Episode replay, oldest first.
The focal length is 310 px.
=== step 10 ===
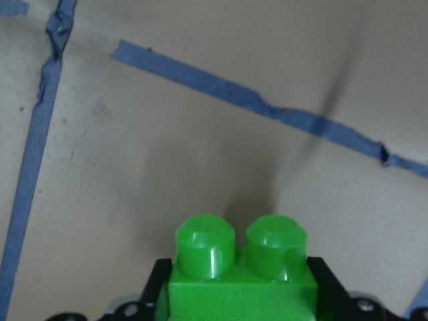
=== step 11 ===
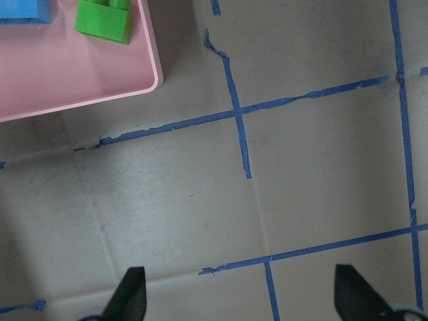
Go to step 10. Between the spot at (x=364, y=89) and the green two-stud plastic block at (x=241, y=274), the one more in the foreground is the green two-stud plastic block at (x=241, y=274).
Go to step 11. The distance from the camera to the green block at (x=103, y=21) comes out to 0.39 meters.
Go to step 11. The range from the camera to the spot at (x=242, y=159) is 0.46 meters.
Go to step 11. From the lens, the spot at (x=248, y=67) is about 0.43 meters away.
